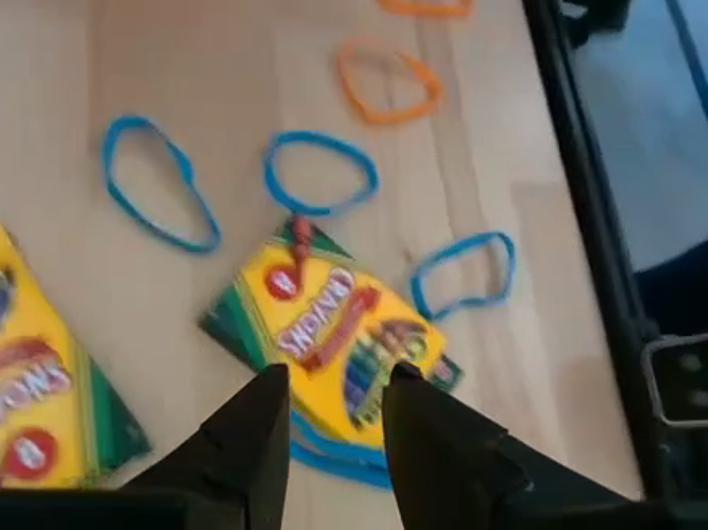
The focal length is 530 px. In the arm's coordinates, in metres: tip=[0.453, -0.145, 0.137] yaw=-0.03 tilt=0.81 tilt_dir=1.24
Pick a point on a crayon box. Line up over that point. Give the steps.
Crayon box: at (330, 336)
Spot straight below the gripper: (222, 455)
Gap right in the picture ≈ 0.044 m
Gap up in the picture ≈ 0.050 m
Picture right, in the arm's axes = (cos(yaw), sin(yaw)) = (cos(-0.03), sin(-0.03)) = (1.000, -0.030)
Picture up, in the arm's axes = (-sin(yaw), cos(yaw)) = (0.030, 1.000)
Move = gap right × picture right + gap up × picture up = 0.044 × (1.000, -0.030) + 0.050 × (0.030, 1.000) = (0.045, 0.049) m
Goal = tip + move = (0.453, -0.145) + (0.045, 0.049) = (0.498, -0.096) m
Length of the move = √(0.045² + 0.049²) = 0.067 m
Lined up before moving (within 0.02 m)? 0.067 ≥ 0.02, so no
